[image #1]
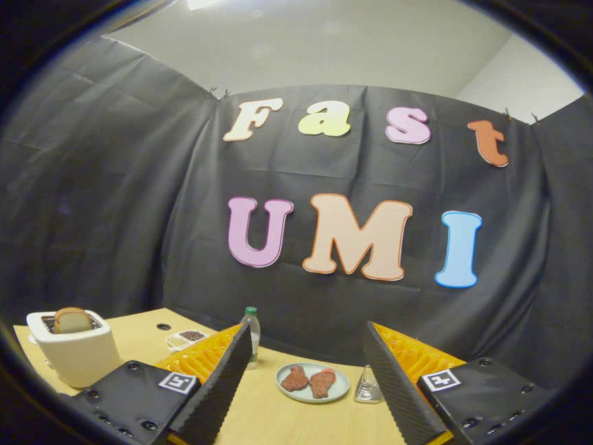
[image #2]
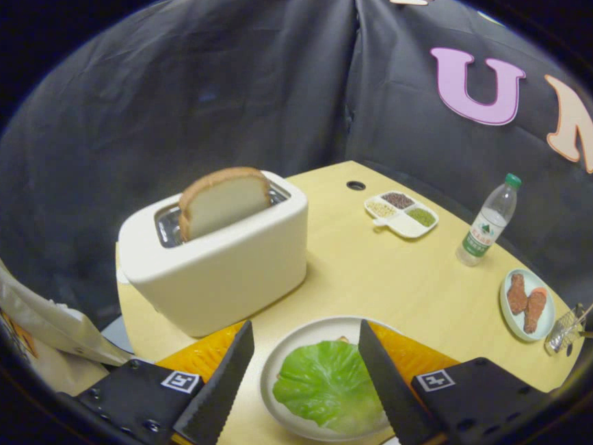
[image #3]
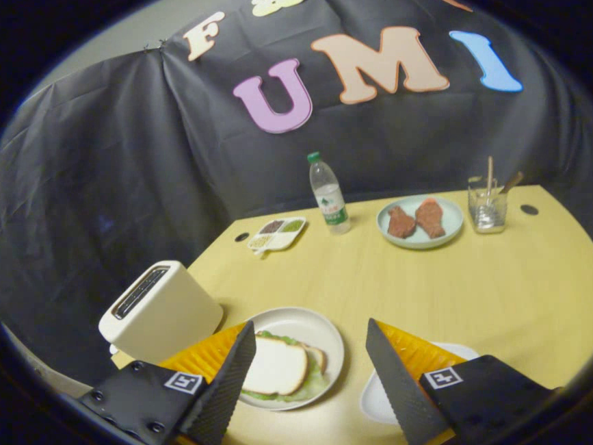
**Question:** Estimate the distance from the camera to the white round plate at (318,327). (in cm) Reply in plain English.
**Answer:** 31 cm from the camera.

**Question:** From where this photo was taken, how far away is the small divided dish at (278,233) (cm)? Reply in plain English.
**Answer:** Looks like 64 cm.

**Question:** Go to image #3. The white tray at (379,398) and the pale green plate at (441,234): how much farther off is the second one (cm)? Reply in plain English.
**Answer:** My estimate is 23 cm.

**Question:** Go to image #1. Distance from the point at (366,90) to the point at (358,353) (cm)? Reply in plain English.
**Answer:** roughly 134 cm

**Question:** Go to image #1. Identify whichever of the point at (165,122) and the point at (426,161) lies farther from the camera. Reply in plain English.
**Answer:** Probably the point at (165,122).

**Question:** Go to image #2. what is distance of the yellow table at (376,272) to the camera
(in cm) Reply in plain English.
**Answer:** It's 36 cm away.

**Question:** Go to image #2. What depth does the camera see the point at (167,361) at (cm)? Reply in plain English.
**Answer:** About 8 cm.

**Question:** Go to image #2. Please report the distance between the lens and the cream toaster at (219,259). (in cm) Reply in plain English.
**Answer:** 19 cm from the camera.

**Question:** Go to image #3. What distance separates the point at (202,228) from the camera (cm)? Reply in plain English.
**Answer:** Roughly 96 cm.

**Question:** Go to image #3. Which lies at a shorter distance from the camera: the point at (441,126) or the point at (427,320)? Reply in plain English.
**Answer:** The point at (427,320) is nearer.

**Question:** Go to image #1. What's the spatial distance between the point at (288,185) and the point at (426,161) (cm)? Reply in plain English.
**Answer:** About 56 cm, straight-line.

